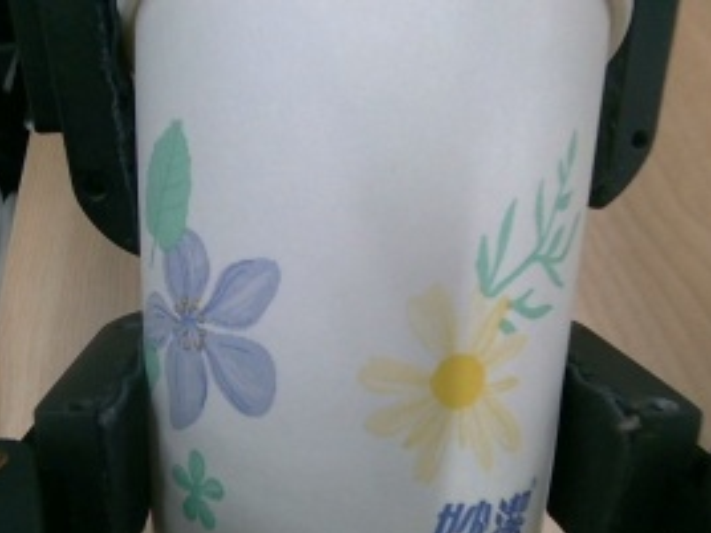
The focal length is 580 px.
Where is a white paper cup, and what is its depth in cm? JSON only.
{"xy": [367, 319], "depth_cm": 5.7}
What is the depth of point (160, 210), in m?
0.063
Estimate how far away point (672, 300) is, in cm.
18.7
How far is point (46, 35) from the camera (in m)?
0.065
